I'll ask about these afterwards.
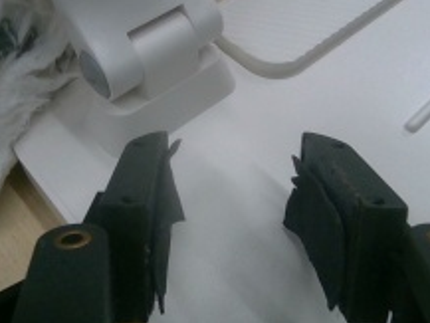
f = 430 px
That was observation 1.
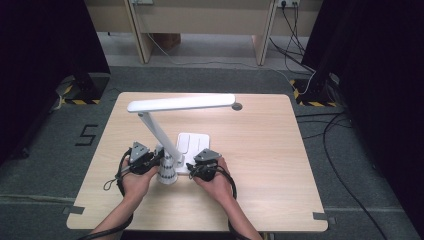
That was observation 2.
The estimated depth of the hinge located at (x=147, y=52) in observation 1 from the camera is 10.7 centimetres.
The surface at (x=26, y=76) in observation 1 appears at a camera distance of 11.9 centimetres.
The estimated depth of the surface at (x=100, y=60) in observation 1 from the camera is 10.1 centimetres.
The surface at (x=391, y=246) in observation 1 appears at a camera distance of 6.7 centimetres.
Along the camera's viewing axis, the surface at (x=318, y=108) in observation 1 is 13.3 centimetres out.
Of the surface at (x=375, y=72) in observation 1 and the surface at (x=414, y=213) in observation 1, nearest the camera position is the surface at (x=414, y=213) in observation 1.
